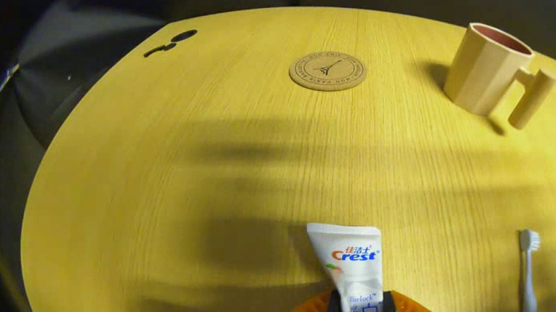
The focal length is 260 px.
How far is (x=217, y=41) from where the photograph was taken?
1.249ft

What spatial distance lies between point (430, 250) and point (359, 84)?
210 mm

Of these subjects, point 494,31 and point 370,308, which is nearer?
point 370,308

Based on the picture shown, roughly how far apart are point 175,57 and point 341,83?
283 millimetres

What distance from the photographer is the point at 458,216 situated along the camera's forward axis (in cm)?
15.2

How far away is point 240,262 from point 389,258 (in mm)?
102

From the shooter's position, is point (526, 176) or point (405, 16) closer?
point (526, 176)

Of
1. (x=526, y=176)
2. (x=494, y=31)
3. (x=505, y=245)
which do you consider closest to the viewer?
(x=505, y=245)

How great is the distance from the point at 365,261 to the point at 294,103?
188mm

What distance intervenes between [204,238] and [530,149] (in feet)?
1.11

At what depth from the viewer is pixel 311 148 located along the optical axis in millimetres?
213

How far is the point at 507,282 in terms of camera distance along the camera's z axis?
10.8cm

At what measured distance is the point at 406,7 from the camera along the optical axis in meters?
0.40

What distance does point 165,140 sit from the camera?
24.6cm

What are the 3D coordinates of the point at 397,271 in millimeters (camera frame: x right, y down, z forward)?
(74, 87, 137)

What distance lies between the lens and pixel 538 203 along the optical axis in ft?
0.45

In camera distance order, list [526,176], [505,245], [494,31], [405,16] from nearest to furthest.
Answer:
[505,245] < [526,176] < [494,31] < [405,16]

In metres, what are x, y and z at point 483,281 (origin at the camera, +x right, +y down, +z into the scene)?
(0.138, 0.102, 0.115)

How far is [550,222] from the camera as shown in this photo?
0.12 m

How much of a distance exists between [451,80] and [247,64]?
9.89 inches

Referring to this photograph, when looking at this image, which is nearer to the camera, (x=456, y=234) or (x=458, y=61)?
(x=456, y=234)

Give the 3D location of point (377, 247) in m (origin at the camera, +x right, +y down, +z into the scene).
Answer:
(0.046, 0.051, 0.110)

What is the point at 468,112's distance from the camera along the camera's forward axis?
0.22 metres
